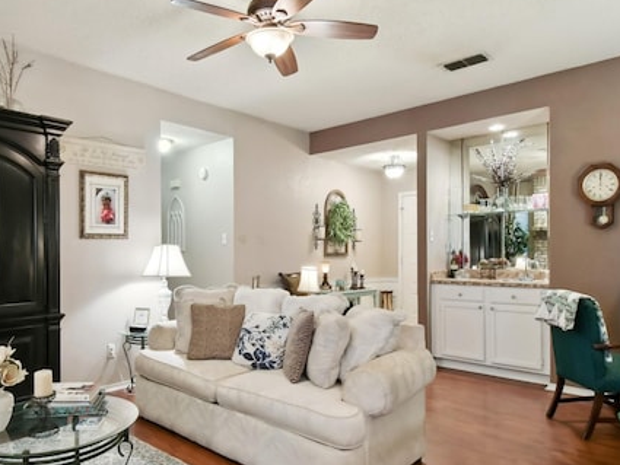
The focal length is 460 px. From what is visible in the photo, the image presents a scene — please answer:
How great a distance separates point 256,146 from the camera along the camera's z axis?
18.0ft

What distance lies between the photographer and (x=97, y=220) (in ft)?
12.7

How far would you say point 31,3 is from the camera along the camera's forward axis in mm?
2837

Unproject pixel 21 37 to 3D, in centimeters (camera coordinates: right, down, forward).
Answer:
(-217, -147, 327)

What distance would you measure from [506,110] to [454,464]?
3.37m

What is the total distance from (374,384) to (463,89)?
141 inches

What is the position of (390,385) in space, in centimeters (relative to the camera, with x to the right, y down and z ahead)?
(39, 76, 228)

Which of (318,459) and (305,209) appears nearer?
(318,459)

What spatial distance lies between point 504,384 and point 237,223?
10.4 feet

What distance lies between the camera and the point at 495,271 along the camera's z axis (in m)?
5.26

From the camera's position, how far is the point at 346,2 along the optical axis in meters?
3.08

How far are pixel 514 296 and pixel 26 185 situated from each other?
4408mm

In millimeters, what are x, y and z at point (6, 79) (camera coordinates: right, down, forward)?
(-2347, -1185, 3332)

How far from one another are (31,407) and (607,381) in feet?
11.4

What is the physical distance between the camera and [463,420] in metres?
3.54

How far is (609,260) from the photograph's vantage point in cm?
421

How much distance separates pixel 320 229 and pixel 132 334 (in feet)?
10.2

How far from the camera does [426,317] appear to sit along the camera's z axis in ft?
17.1

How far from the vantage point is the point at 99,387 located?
12.4ft

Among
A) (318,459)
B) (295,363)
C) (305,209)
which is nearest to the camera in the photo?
(318,459)

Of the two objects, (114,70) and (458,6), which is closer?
(458,6)

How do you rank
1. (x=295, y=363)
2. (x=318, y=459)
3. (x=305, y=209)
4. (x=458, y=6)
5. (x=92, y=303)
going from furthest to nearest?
(x=305, y=209) → (x=92, y=303) → (x=458, y=6) → (x=295, y=363) → (x=318, y=459)

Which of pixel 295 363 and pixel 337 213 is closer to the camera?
pixel 295 363
